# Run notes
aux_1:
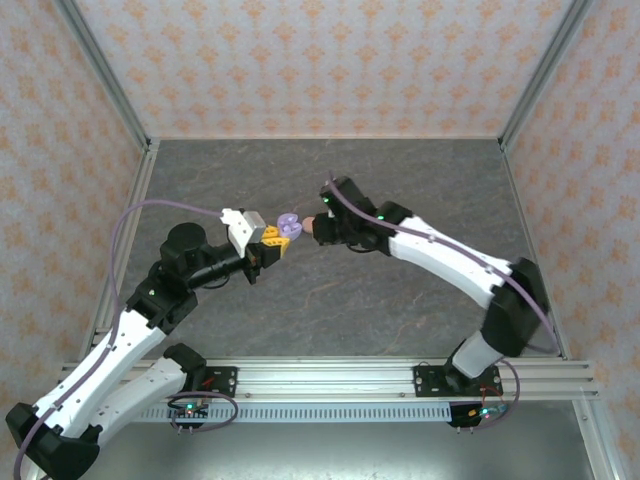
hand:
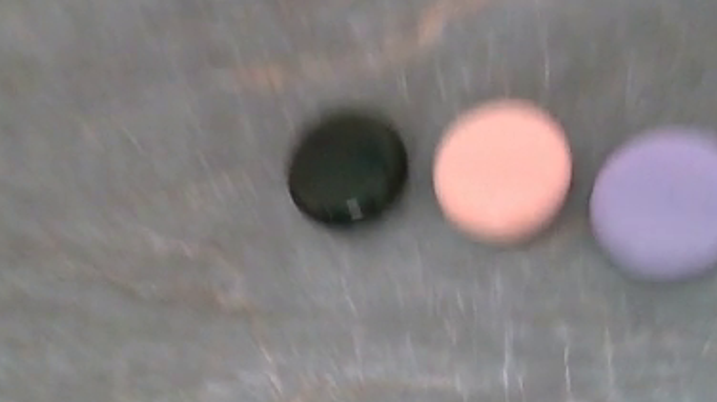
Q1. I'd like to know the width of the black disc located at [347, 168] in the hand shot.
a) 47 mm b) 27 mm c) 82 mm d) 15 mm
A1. a)

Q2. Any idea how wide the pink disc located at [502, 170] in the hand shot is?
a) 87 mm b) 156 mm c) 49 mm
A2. c)

